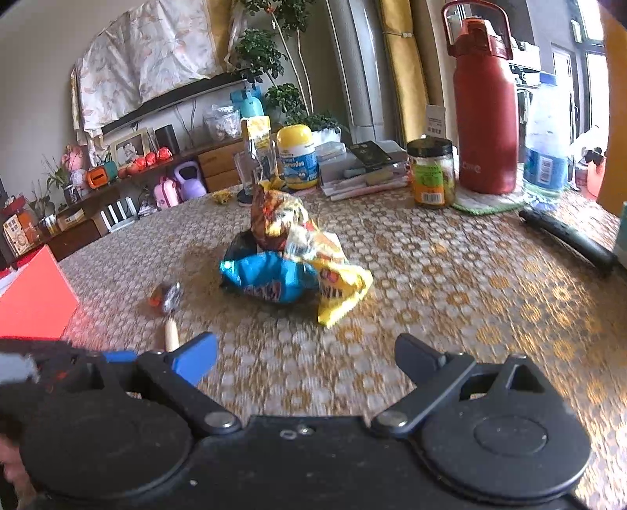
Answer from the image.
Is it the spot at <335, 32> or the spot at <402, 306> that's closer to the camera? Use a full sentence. Comparing the spot at <335, 32> and the spot at <402, 306>, the smaller distance from the camera belongs to the spot at <402, 306>.
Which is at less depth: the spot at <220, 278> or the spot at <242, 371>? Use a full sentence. In this photo, of the spot at <220, 278> and the spot at <242, 371>, the one closer to the camera is the spot at <242, 371>.
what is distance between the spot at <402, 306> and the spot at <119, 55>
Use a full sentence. The Euclidean distance from the spot at <402, 306> to the spot at <119, 55> measures 209.2 cm.
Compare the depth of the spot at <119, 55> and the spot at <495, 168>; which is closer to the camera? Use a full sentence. Between the spot at <119, 55> and the spot at <495, 168>, the one that comes first in depth is the spot at <495, 168>.
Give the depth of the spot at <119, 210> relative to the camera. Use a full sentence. The spot at <119, 210> sits 167.0 cm from the camera.
